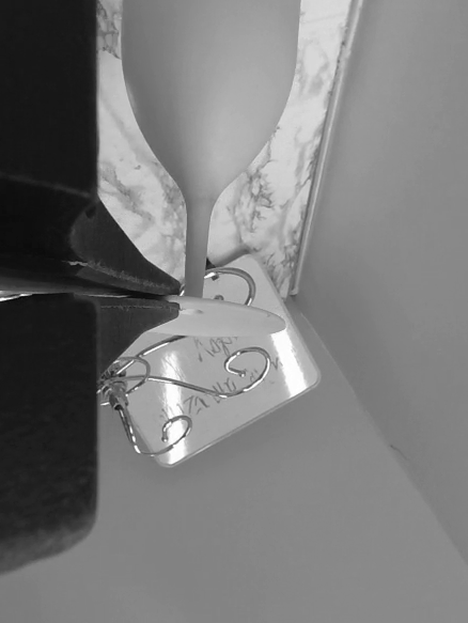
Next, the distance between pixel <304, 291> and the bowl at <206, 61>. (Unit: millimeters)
approx 833 millimetres
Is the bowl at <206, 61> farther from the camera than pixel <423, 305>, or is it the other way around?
Pixel <423, 305> is the farther one.
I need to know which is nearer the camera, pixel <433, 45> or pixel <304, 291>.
The closer one is pixel <433, 45>.
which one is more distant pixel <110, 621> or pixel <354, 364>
Pixel <354, 364> is the farther one.
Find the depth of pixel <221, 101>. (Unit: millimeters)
That's 147 millimetres.
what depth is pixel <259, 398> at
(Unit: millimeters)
Around 777 millimetres.
